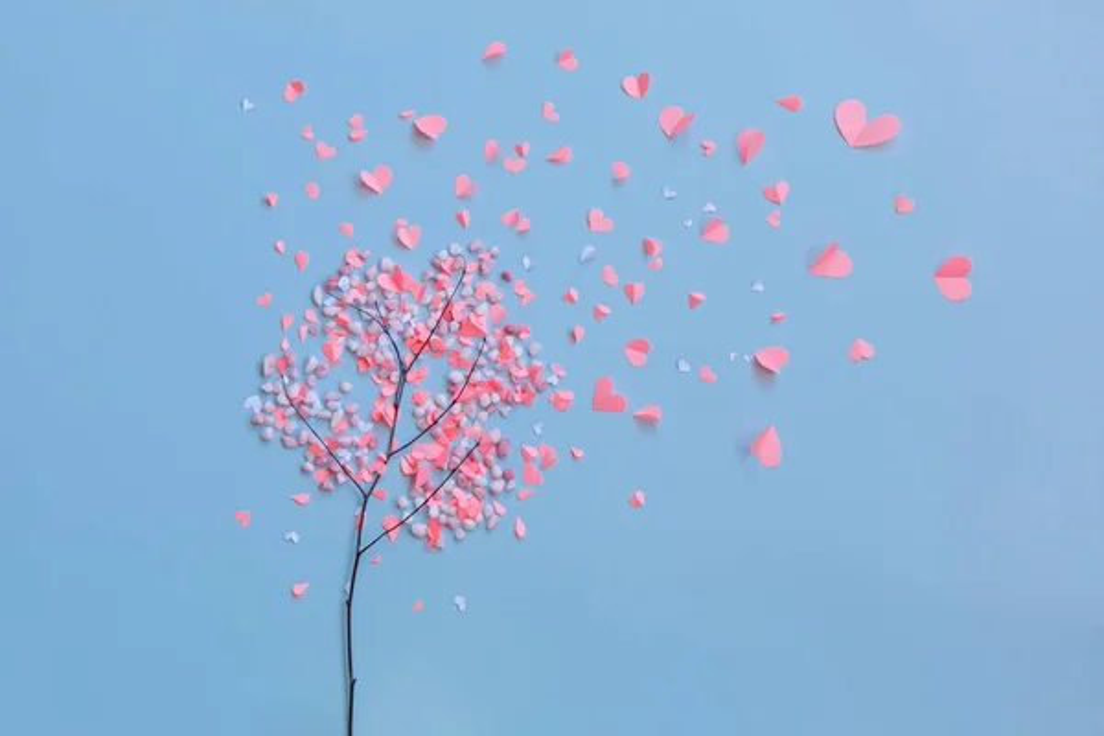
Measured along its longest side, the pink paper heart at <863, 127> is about 0.04 metres.
